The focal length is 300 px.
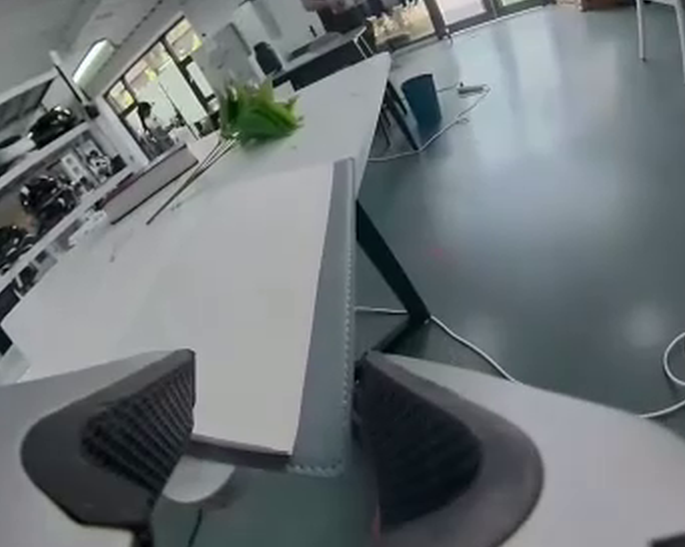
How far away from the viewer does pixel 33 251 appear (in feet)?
3.769

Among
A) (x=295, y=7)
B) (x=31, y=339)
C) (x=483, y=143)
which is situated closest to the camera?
(x=31, y=339)

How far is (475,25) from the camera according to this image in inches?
127.47

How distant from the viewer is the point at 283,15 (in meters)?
3.176

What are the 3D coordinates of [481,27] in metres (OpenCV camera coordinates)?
(2.030, -3.068, 3.131)

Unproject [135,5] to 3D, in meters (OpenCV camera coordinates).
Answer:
(-2.768, -3.674, 2.495)

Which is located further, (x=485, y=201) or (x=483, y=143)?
(x=483, y=143)

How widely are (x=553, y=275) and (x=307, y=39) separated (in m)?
4.232

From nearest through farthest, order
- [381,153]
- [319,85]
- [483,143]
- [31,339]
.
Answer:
[31,339] < [319,85] < [483,143] < [381,153]

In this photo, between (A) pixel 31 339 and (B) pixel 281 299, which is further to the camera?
(A) pixel 31 339

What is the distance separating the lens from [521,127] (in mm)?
1497

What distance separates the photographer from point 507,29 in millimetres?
2726

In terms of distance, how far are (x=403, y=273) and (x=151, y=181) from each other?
0.642m

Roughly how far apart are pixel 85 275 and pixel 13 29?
3561 millimetres

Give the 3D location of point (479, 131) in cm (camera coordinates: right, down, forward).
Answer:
(83.6, -78.5, 163.1)

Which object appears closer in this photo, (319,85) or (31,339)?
(31,339)

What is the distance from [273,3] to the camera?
3056 millimetres

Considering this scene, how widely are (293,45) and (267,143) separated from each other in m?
4.377

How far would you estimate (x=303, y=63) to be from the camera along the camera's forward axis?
4.408 feet

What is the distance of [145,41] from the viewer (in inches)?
134.02

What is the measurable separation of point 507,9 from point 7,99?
17.701 ft

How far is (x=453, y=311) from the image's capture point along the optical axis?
102.4 cm

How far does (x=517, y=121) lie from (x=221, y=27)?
14.332 feet
